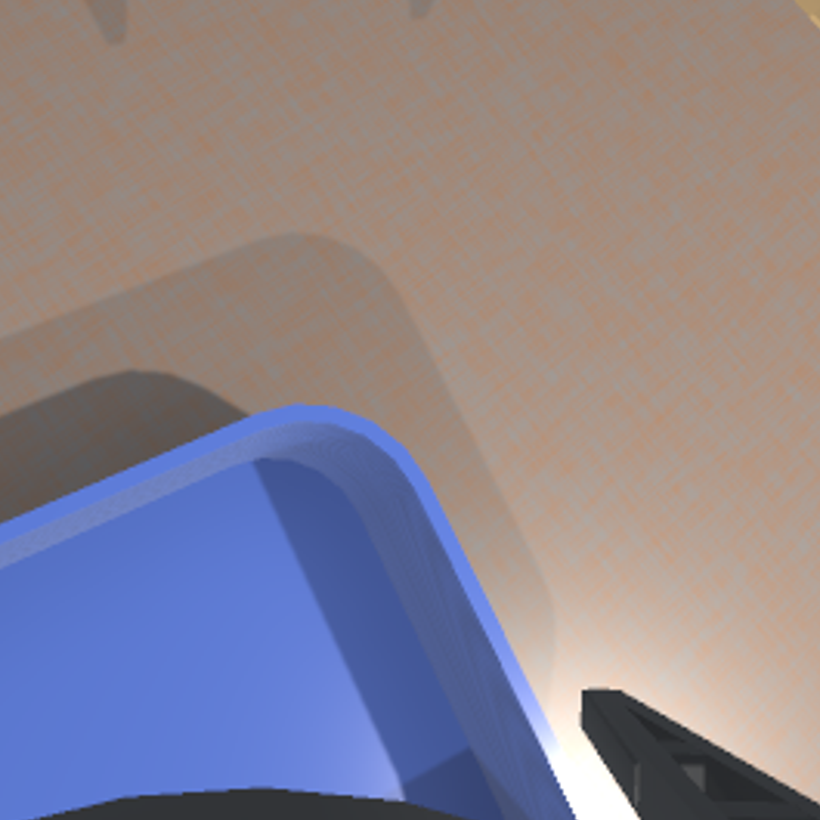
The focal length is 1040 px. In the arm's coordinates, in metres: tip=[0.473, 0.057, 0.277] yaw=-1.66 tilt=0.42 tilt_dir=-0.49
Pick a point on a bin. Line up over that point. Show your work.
Bin: pixel (137, 660)
Spot straight below the gripper: (167, 674)
Offset right in the image ≈ -0.010 m
Offset up in the image ≈ 0.004 m
Image right, in the arm's axes = (cos(yaw), sin(yaw)) = (cos(-1.66), sin(-1.66)) = (-0.089, -0.996)
Image up, in the arm's axes = (-sin(yaw), cos(yaw)) = (0.996, -0.089)
Move = offset right × image right + offset up × image up = -0.010 × (-0.089, -0.996) + 0.004 × (0.996, -0.089) = (0.005, 0.010) m
New position = tip + move = (0.473, 0.057) + (0.005, 0.010) = (0.478, 0.067) m
Distance to move = √(0.005² + 0.010²) = 0.011 m
Already lined up (within 0.02 m)? 0.011 < 0.02, so yes
